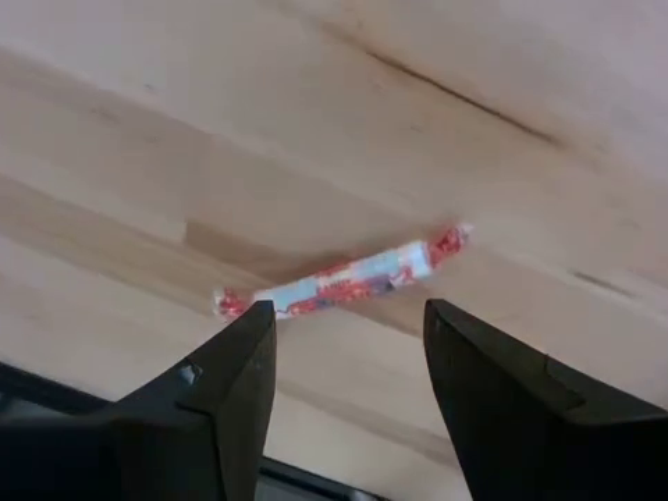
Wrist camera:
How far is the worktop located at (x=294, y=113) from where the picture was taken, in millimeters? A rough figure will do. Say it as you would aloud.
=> one hundred thirty-one millimetres
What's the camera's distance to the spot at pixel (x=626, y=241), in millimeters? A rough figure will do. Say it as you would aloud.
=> one hundred forty-two millimetres
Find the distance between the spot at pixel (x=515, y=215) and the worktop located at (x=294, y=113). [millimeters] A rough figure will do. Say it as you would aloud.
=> seventy-four millimetres
